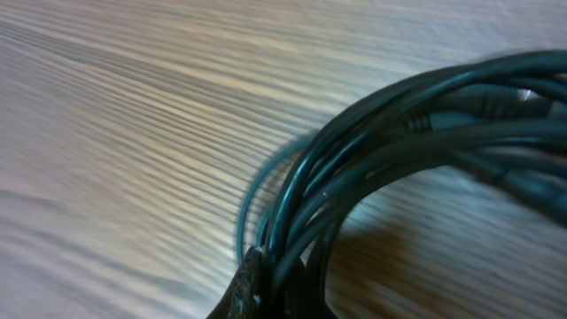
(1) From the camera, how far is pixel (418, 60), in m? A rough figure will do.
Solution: 0.11
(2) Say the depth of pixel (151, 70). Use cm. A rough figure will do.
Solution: 15
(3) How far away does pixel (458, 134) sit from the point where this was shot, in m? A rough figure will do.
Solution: 0.10
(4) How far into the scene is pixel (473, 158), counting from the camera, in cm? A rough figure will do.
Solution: 10
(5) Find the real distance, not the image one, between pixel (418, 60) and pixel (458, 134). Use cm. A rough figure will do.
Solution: 3
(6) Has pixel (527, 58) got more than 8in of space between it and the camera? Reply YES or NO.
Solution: NO
